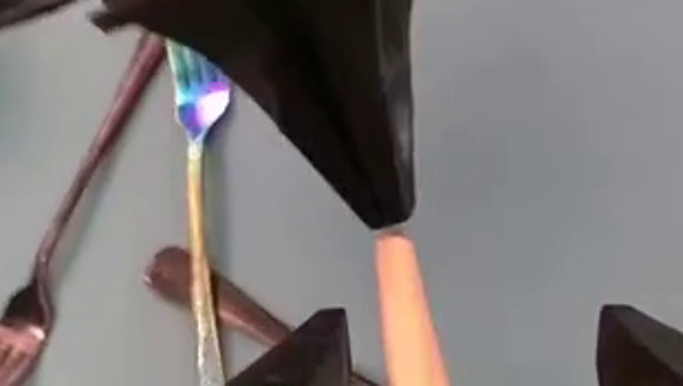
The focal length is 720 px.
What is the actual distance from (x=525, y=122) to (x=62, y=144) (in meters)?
0.20

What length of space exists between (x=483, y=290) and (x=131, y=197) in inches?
5.82

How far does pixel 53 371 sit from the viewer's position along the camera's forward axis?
10.92 inches

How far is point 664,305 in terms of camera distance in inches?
8.07

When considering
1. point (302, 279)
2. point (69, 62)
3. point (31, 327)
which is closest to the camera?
point (302, 279)

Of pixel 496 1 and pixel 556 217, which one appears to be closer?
pixel 556 217

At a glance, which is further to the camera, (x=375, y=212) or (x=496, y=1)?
(x=496, y=1)

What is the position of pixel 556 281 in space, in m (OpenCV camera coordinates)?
(0.068, 0.028, 0.219)

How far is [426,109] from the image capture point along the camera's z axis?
0.26m

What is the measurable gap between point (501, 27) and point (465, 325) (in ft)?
0.36

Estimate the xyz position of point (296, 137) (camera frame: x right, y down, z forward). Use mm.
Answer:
(-10, -13, 169)

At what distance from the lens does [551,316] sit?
21.6 cm

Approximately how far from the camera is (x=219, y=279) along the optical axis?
0.863ft

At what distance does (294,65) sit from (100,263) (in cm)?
16.2

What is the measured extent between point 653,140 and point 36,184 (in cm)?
24.7

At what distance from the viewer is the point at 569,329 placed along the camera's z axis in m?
0.21

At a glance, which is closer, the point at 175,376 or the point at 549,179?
the point at 549,179

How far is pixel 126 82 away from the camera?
311mm

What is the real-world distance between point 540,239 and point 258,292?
0.331 feet

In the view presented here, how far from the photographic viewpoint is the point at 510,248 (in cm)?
22.8

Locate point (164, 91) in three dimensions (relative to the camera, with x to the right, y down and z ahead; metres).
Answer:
(-0.073, -0.041, 0.305)

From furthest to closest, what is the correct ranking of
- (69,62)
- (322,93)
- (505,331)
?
(69,62)
(505,331)
(322,93)

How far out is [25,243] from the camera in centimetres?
30.5
